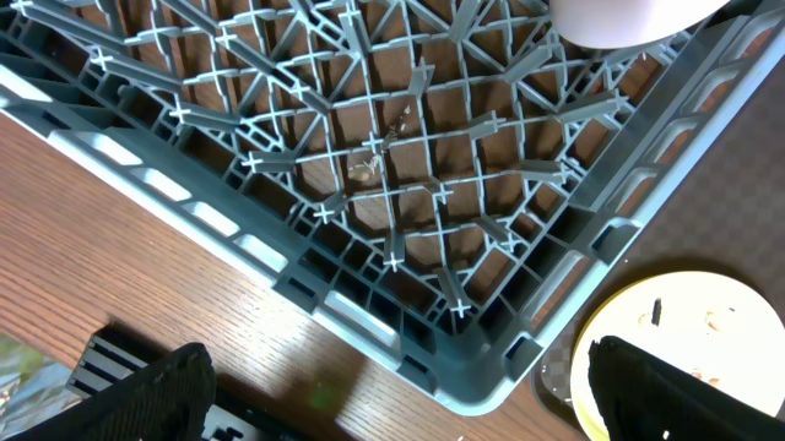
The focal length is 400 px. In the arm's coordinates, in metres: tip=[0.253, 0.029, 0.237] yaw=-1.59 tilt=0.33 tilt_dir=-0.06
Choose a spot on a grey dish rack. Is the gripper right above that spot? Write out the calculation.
Grey dish rack: pixel (461, 343)
Where the gripper would land: (390, 224)
Gap right in the image ≈ 0.059 m
Gap up in the image ≈ -0.094 m
Image right, in the arm's axes = (cos(yaw), sin(yaw)) = (cos(-1.59), sin(-1.59)) = (-0.019, -1.000)
Image up, in the arm's axes = (-sin(yaw), cos(yaw)) = (1.000, -0.019)
Move = gap right × image right + gap up × image up = 0.059 × (-0.019, -1.000) + (-0.094) × (1.000, -0.019) = (-0.095, -0.057) m
New position = tip + move = (0.253, 0.029) + (-0.095, -0.057) = (0.158, -0.028) m
Length of the move = √((-0.095)² + (-0.057)²) = 0.111 m
Lined up (within 0.02 m)? 0.111 ≥ 0.02, so no
